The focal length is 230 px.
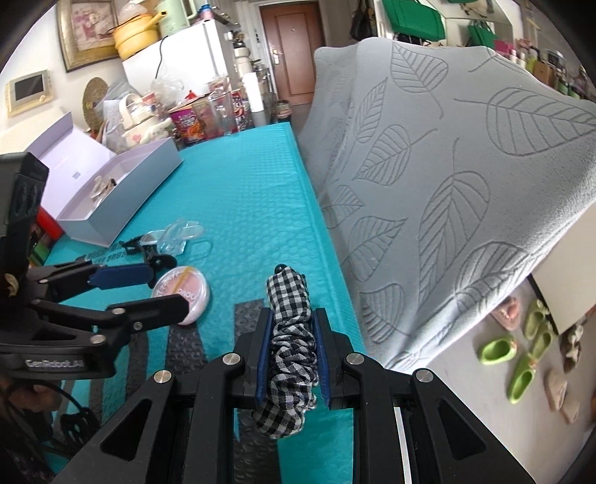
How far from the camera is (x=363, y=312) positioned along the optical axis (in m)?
0.320

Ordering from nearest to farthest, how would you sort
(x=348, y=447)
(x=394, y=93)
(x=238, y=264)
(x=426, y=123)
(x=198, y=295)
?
(x=348, y=447) < (x=198, y=295) < (x=238, y=264) < (x=426, y=123) < (x=394, y=93)

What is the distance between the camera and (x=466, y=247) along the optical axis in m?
0.181

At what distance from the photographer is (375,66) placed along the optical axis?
10.66 inches

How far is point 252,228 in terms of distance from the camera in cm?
21.9

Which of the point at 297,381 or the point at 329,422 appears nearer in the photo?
the point at 297,381

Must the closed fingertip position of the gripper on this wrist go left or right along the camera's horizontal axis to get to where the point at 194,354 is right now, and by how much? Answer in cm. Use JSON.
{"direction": "left", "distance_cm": 7.3}

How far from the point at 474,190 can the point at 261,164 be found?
264 millimetres

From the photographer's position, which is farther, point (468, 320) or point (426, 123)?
point (426, 123)

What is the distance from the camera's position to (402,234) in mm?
271

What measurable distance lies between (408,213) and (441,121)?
13.0 centimetres

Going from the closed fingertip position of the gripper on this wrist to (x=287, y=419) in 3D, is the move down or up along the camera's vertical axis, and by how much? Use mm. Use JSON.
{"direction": "down", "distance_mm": 26}

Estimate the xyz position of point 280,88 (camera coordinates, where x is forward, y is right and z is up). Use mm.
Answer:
(3040, -204, 2700)

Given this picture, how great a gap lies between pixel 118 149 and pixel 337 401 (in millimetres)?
652

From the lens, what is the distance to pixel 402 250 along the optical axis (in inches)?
10.55

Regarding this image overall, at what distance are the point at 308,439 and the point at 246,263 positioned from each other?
143mm

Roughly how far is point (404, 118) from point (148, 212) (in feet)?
1.303

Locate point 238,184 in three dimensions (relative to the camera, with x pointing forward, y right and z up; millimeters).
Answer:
(279, -70, 89)

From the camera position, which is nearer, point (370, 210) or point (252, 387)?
point (252, 387)

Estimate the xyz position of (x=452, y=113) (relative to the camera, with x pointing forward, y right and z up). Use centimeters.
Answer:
(18.5, 19.0, 16.8)

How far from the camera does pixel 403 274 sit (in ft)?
0.870

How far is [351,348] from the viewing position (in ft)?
0.275

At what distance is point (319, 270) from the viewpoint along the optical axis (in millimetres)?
170

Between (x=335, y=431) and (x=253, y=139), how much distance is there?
1.327ft

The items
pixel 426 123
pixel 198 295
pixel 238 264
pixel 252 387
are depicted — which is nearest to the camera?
pixel 252 387

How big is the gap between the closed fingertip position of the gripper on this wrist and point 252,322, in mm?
42

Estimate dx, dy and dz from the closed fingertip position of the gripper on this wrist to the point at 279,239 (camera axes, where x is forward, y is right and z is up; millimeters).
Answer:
(71, -13, 49)
